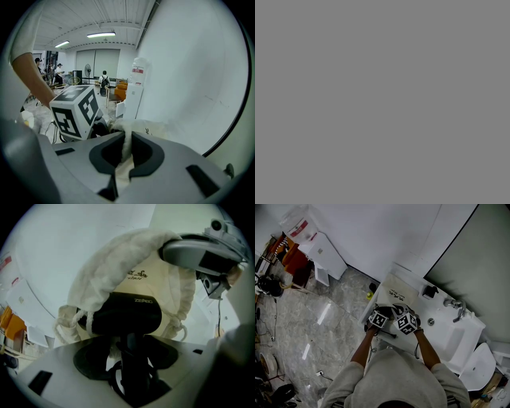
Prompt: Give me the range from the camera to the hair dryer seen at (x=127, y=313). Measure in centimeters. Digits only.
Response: 8.2

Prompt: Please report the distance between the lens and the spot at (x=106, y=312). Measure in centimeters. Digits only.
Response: 7.9

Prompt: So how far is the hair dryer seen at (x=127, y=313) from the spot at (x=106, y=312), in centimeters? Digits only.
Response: 2.9

